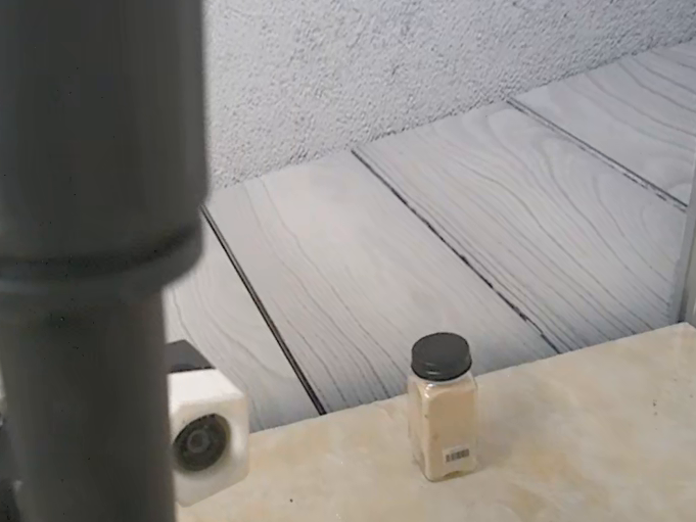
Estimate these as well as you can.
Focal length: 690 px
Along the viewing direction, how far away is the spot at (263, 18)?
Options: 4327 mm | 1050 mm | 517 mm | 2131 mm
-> 517 mm
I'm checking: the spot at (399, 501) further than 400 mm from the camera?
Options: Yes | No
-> Yes
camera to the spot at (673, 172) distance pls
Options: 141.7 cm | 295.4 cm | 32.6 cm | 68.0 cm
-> 68.0 cm
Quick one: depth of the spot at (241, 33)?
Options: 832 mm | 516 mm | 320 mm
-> 516 mm
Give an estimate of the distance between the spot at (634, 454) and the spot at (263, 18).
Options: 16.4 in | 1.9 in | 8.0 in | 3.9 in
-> 16.4 in
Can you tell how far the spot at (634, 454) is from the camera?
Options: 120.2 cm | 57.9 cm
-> 57.9 cm
